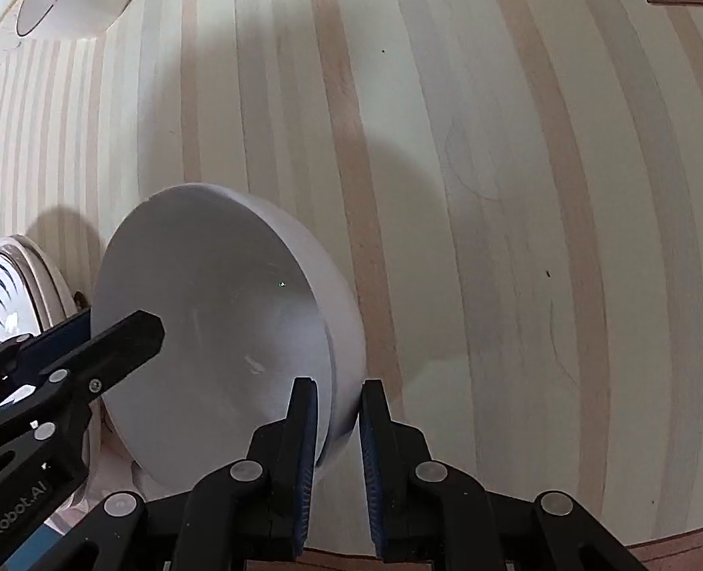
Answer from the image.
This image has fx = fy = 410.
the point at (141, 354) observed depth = 0.130 m
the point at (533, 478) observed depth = 0.133 m
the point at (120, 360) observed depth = 0.122 m
